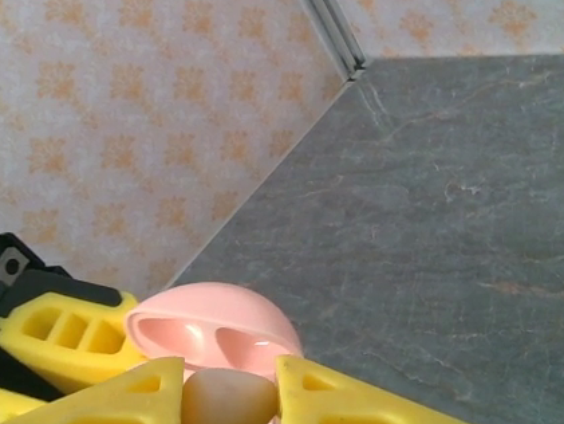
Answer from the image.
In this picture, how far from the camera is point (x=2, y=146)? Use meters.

0.60 meters

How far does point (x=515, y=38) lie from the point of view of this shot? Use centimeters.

68 centimeters

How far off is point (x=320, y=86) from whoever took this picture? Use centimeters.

89 centimeters

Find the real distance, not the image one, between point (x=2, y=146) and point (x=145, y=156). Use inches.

7 inches

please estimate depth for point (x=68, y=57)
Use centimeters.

63 centimeters

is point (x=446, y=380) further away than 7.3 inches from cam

Yes

